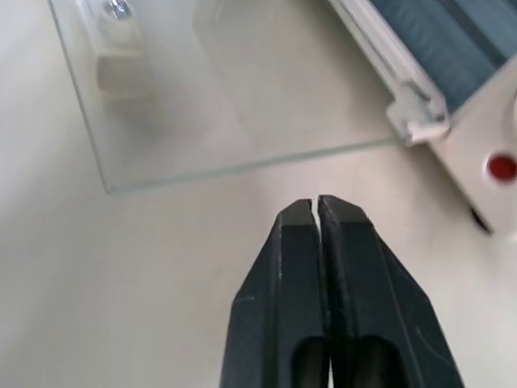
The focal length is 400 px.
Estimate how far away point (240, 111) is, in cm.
20.1
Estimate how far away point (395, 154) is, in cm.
22.7
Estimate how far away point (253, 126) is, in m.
0.198
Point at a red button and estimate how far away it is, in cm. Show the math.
Pixel: (503, 167)
Opposite edges: (502, 154), (502, 181)
Size in the image = 181 - 154 = 27 px
Real size ≈ 1.2 cm
Depth = focal length * real size / size in the image = 400 * 1.2 / 27 = 17.8 cm
